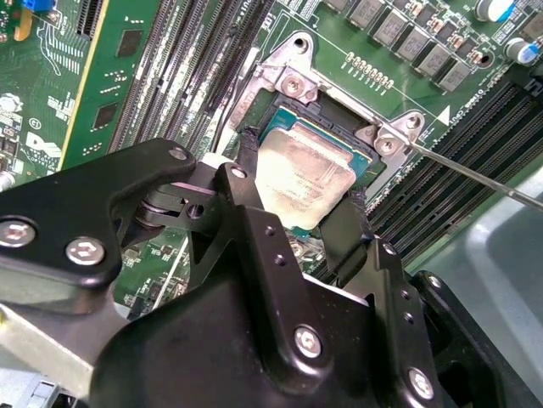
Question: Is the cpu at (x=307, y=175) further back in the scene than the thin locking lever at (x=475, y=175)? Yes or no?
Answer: yes

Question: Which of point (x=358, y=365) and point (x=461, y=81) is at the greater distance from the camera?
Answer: point (x=461, y=81)

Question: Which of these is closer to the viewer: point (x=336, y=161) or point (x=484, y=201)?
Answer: point (x=336, y=161)

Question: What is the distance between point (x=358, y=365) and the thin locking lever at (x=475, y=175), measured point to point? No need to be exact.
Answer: ~0.07 metres

